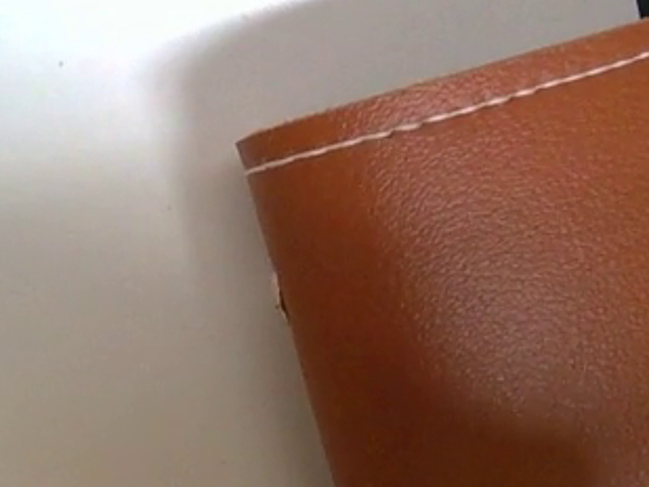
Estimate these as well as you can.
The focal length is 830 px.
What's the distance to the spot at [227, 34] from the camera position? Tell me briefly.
Estimated at 3.3 inches.
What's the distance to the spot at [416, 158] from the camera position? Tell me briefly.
Estimated at 2.9 inches.
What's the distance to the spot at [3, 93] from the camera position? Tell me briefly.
Estimated at 3.1 inches.
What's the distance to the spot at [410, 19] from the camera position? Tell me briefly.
Estimated at 3.6 inches.
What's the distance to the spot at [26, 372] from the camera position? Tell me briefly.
Estimated at 3.1 inches.
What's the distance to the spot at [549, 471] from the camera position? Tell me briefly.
Estimated at 3.2 inches.
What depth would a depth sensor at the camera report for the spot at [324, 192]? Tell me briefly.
Around 2.9 inches.
